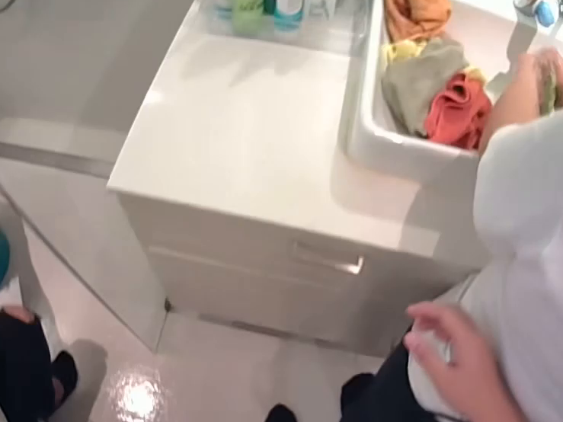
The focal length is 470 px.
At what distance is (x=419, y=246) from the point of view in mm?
601

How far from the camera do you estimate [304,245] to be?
635 mm

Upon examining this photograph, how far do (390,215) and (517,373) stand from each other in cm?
29.6

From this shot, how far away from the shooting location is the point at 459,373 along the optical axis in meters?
0.376

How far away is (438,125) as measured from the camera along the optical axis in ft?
2.081

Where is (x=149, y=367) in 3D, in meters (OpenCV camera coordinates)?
(-0.375, 0.441, 1.242)

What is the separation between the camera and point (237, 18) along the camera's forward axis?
2.387 feet

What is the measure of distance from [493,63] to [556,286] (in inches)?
25.70

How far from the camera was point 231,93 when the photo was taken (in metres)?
0.697

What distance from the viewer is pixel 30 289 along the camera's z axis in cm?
135.2

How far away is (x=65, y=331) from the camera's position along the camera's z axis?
1.291 m

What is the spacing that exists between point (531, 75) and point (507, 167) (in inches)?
12.47

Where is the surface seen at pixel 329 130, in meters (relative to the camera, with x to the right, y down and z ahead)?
(0.070, -0.117, 0.670)

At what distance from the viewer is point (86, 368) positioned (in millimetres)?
1236

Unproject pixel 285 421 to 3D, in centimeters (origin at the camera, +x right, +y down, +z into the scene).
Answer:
(1.2, 56.8, 117.9)
